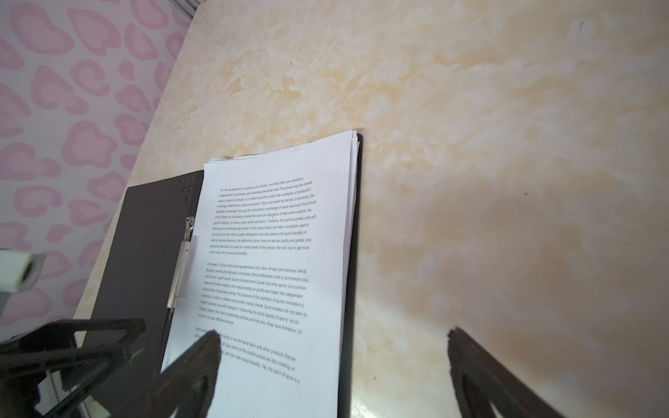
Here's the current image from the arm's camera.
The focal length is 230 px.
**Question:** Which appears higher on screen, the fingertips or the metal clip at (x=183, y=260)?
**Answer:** In the photo, the metal clip at (x=183, y=260) appears higher than the fingertips.

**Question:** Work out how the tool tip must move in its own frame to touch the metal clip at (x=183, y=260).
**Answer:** Move 180 mm to the left, 94 mm down and 170 mm forward.

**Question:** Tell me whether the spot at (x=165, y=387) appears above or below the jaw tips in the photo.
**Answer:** In the photo, the spot at (x=165, y=387) is below the jaw tips.

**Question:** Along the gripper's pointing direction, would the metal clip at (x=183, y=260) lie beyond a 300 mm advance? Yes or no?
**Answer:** no

